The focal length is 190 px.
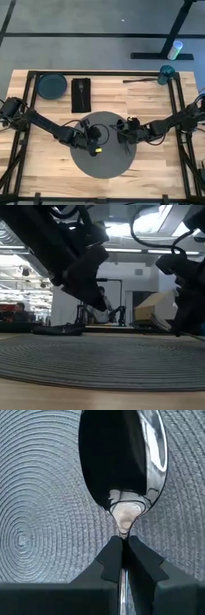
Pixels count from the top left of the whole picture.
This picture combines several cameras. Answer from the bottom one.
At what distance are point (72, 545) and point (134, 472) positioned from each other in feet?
0.31

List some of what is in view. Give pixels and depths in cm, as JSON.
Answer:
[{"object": "shiny spoon", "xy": [123, 461], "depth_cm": 9.2}]

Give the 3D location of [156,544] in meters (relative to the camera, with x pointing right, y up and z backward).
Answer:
(0.036, -0.022, -0.123)

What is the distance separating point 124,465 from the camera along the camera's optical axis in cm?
9.3

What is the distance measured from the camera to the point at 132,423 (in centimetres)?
8.8

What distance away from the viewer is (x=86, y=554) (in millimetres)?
152

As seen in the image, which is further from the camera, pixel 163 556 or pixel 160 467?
pixel 163 556

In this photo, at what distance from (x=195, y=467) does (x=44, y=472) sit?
13.3cm

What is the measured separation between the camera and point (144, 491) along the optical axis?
0.306 feet

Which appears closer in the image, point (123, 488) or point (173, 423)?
point (123, 488)

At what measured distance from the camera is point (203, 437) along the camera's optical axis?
111mm

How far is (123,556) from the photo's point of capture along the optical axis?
8.9 cm

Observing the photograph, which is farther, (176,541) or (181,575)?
(176,541)

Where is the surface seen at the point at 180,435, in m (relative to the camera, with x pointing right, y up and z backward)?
(0.051, 0.050, -0.117)

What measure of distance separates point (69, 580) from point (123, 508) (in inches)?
3.80

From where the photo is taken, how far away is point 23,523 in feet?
0.63

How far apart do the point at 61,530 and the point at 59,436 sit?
8.6 centimetres

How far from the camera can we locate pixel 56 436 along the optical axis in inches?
6.79
